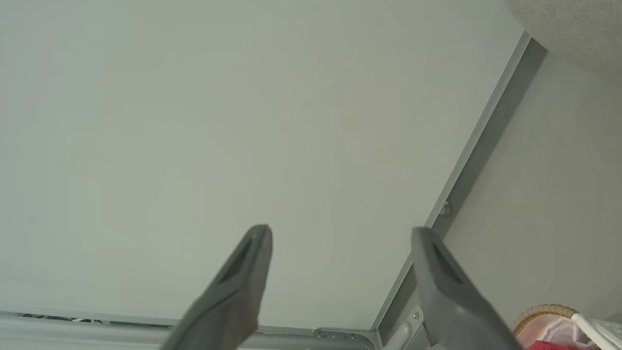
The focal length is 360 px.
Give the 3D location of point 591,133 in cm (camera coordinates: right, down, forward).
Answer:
(42.1, -6.3, 50.9)

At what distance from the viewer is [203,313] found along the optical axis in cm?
7.8

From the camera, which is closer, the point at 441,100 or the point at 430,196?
the point at 441,100

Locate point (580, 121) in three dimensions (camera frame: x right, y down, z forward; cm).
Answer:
(41.9, -8.4, 53.1)

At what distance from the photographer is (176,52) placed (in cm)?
56.2

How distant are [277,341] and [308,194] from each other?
0.415 meters

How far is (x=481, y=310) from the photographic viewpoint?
0.071m

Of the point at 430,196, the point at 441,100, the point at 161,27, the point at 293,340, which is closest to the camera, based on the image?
the point at 161,27

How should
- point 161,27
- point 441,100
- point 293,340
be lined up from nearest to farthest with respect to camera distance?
1. point 161,27
2. point 441,100
3. point 293,340

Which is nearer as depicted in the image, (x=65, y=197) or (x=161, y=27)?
(x=161, y=27)

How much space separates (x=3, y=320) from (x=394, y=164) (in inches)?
32.66

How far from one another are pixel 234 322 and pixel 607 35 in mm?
264

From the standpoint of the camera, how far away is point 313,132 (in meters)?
0.640

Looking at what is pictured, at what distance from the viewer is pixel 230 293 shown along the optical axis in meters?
0.084

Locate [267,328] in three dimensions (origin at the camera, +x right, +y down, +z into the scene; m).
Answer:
(-0.110, 0.389, 0.870)

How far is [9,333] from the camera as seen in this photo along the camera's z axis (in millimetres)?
674

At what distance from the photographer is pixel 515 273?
588mm

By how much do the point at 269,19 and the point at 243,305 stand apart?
537 mm

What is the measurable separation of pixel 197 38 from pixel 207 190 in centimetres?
26.4

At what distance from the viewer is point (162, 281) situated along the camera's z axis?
0.771 m

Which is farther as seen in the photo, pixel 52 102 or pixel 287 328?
pixel 287 328

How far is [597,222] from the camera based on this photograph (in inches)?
18.46

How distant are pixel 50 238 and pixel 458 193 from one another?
2.795 ft
